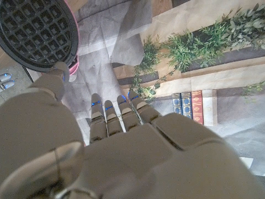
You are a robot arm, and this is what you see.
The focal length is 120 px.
Of the lid at <32, 33> and the point at <155, 55>, which sits deeper in the scene? Answer: the point at <155, 55>
Length of the straight line joining the point at <161, 92> and the lid at <32, 33>? Answer: around 44.0 cm
i need the depth for the point at <161, 92> Answer: around 51.5 cm
